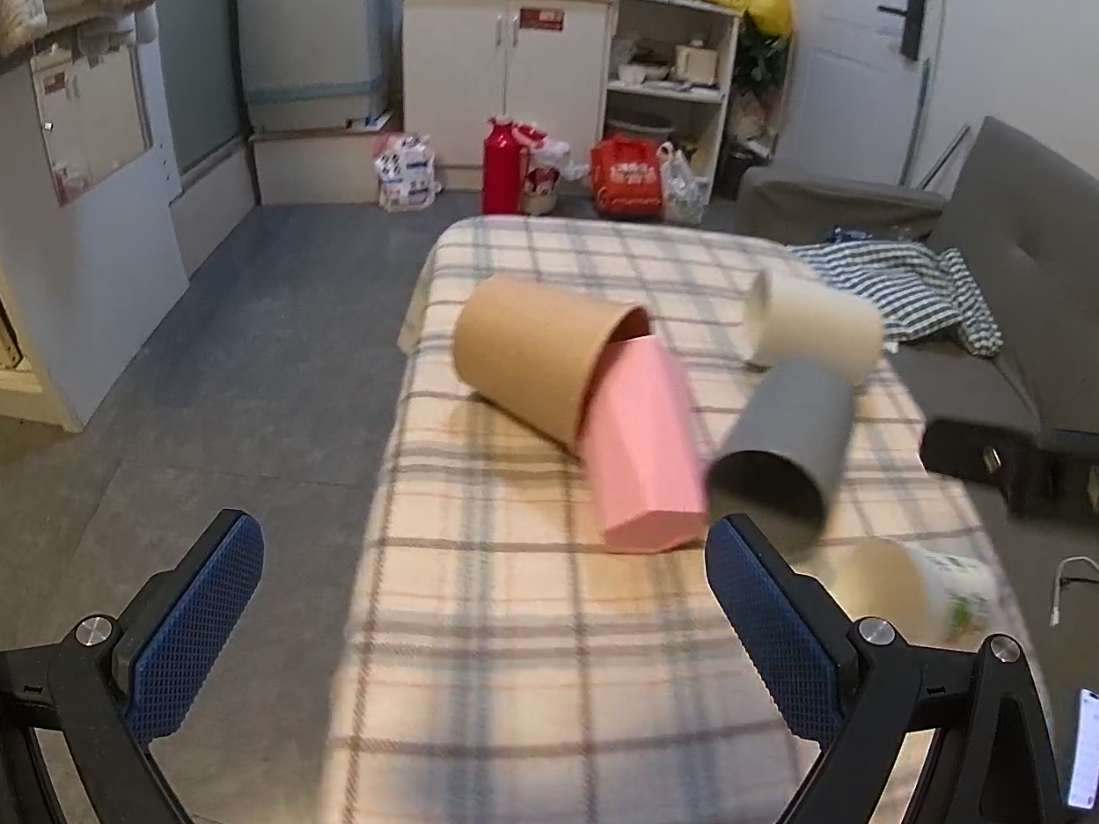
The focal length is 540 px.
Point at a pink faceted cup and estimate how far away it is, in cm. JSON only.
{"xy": [642, 456], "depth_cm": 23.5}
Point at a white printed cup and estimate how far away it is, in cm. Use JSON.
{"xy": [918, 587], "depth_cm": 15.3}
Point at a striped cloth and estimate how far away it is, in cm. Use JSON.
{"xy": [908, 288], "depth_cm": 77.4}
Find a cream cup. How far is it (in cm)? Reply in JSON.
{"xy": [810, 327], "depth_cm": 31.9}
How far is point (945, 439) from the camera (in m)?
0.124
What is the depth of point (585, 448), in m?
0.266
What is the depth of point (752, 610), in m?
0.083
